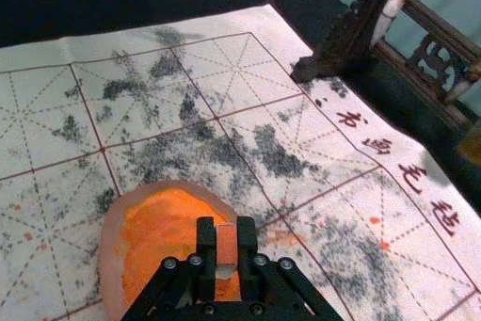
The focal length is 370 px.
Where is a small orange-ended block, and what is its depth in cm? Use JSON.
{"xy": [225, 231], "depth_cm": 16.0}
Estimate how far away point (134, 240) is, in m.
0.221
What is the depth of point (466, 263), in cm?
25.7
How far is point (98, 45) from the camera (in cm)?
35.5
